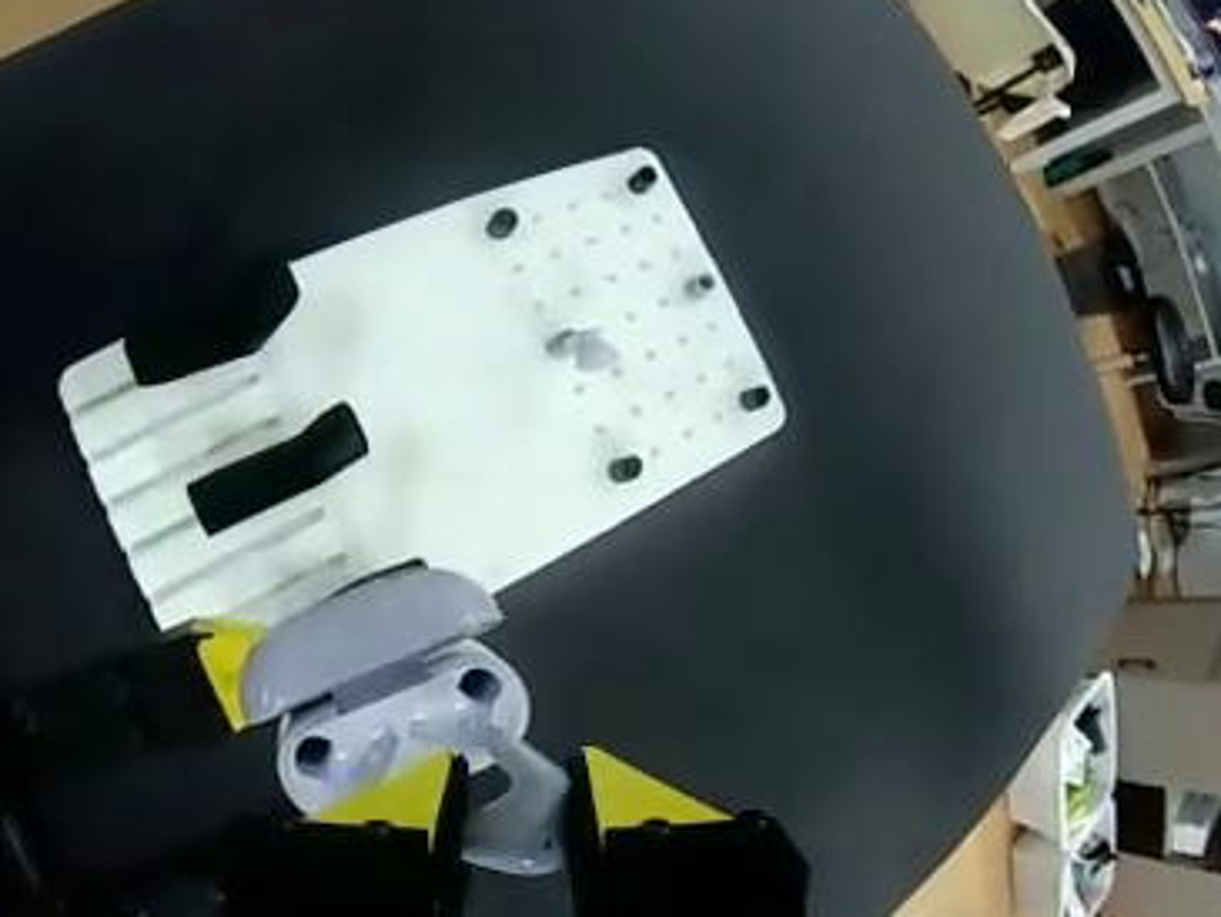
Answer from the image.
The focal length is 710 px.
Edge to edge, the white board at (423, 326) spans 0.157m.
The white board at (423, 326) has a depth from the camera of 0.282m.
